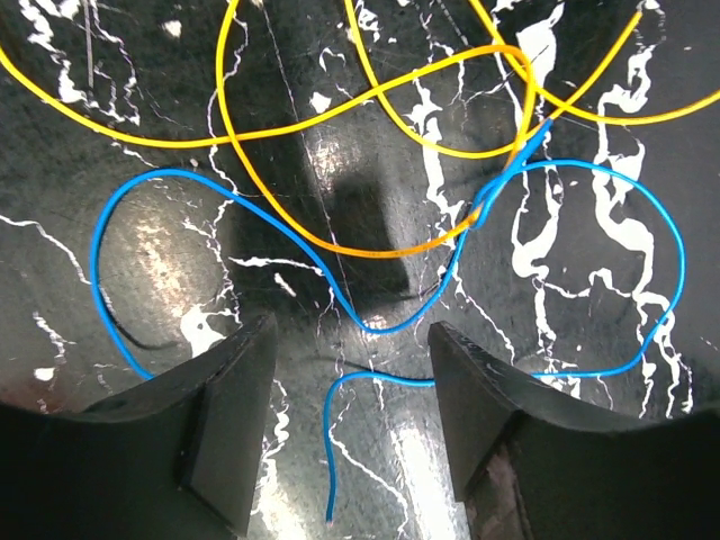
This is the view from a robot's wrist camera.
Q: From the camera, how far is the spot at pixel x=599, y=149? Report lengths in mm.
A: Roughly 169 mm.
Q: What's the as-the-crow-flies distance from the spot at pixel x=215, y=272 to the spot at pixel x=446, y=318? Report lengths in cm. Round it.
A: Straight line: 9 cm.
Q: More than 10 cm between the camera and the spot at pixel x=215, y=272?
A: Yes.
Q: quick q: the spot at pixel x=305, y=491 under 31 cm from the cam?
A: Yes.
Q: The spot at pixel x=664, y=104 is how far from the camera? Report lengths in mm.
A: It's about 168 mm away.
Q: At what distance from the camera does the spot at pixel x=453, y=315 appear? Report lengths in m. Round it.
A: Approximately 0.18 m.
